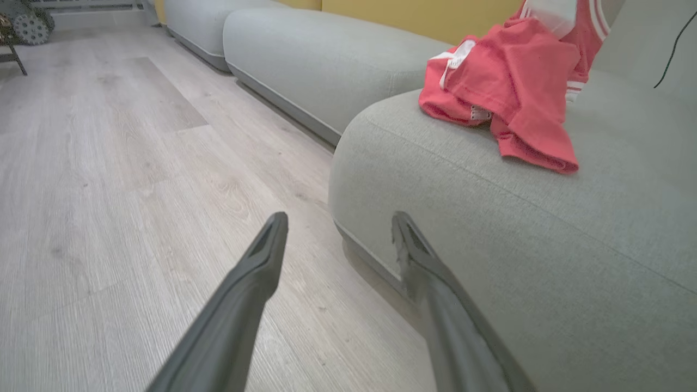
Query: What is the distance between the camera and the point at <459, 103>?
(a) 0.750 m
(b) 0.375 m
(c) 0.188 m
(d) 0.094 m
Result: b
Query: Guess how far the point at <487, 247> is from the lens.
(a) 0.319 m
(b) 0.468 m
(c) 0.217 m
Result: a
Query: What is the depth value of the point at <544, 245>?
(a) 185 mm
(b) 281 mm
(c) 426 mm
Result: b
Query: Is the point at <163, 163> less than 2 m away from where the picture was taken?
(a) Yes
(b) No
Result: a
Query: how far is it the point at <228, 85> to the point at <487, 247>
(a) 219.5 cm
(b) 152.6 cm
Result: b
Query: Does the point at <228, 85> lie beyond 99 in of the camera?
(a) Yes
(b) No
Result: b
